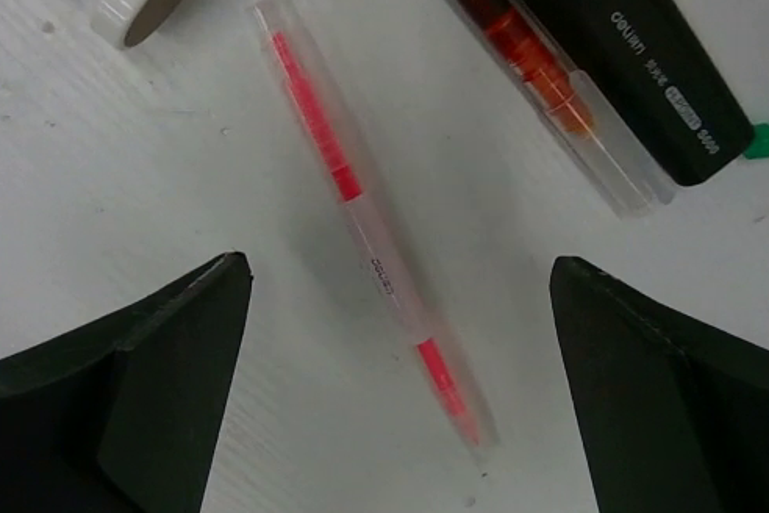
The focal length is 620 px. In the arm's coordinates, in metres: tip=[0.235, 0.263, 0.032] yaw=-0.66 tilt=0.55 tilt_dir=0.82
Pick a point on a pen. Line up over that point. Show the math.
Pen: pixel (288, 39)
Going straight down, the gripper lands at: (393, 231)
Offset right in the picture ≈ -0.025 m
Offset up in the picture ≈ 0.053 m
Picture right, in the arm's axes = (cos(yaw), sin(yaw)) = (cos(-0.66), sin(-0.66)) = (0.790, -0.613)
Picture up, in the arm's axes = (-sin(yaw), cos(yaw)) = (0.613, 0.790)
Move = offset right × picture right + offset up × picture up = -0.025 × (0.790, -0.613) + 0.053 × (0.613, 0.790) = (0.013, 0.057) m
Target = tip + move = (0.235, 0.263) + (0.013, 0.057) = (0.248, 0.320) m
Length of the move = √(0.013² + 0.057²) = 0.058 m
Lined up already (within 0.02 m)? 0.058 ≥ 0.02, so no
